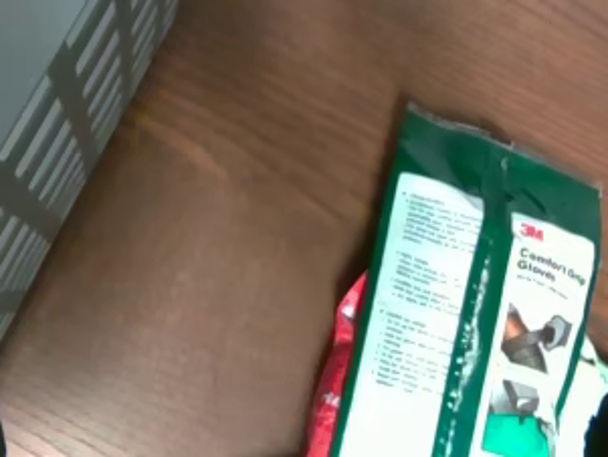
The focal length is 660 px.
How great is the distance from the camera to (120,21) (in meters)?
0.24

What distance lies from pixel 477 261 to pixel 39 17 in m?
0.26

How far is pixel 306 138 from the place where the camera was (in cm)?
40.5

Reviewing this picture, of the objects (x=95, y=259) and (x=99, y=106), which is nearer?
(x=99, y=106)

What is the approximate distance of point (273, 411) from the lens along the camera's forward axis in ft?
1.24

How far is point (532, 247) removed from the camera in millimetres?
375

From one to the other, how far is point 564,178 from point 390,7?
15.7 cm

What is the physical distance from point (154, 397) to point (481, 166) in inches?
9.01

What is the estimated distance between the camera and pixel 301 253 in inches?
15.51

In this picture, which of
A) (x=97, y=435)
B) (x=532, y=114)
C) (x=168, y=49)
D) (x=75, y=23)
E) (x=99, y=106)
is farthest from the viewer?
(x=532, y=114)

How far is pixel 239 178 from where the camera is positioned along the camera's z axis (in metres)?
0.39

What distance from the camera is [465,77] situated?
0.43m

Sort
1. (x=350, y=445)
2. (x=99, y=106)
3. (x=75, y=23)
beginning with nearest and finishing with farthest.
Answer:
(x=75, y=23) < (x=99, y=106) < (x=350, y=445)

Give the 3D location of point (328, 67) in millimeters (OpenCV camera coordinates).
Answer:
(15, -103, 414)

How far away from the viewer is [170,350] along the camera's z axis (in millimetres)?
372

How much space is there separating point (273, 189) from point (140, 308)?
0.342 ft

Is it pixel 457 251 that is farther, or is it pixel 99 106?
pixel 457 251

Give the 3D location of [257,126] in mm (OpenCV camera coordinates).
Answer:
(-29, -63, 400)

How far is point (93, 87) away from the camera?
25.1cm

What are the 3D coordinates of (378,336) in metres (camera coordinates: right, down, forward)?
(0.039, 0.056, 0.347)

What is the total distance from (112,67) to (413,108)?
0.22 m

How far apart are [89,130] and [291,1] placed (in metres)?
0.19

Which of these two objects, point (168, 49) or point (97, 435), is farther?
point (168, 49)
